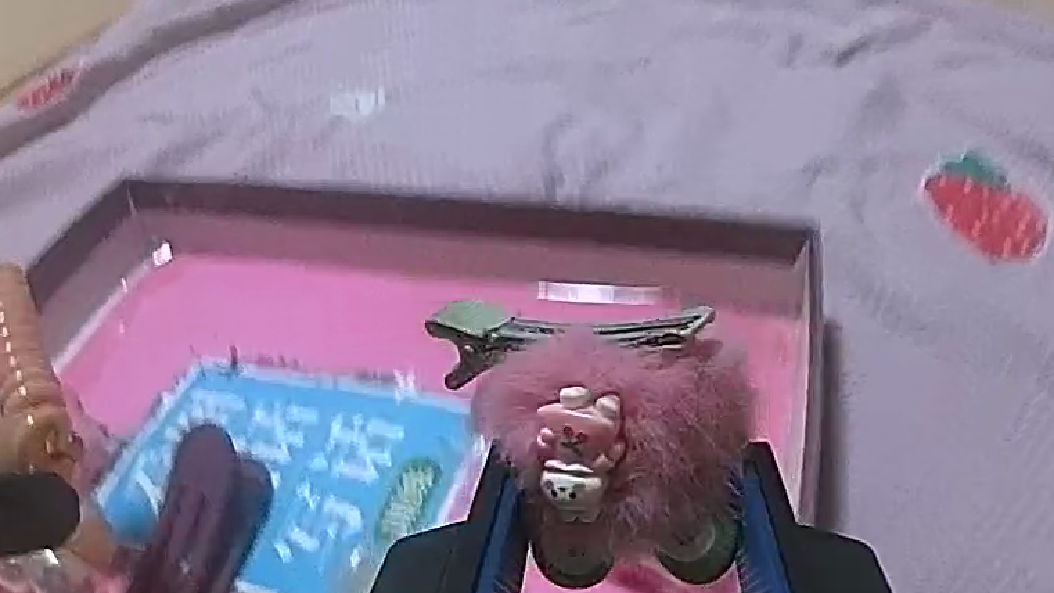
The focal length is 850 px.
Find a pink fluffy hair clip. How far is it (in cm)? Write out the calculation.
Pixel: (625, 445)
Opposite edges: (501, 452), (735, 471)
Size in the image = √((735 - 501)² + (471 - 452)²) = 235 px
Real size ≈ 3.2 cm
Depth = focal length · real size / size in the image = 850 · 3.2 / 235 = 11.6 cm
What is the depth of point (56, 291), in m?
0.301
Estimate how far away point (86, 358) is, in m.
0.297
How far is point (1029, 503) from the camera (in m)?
0.222
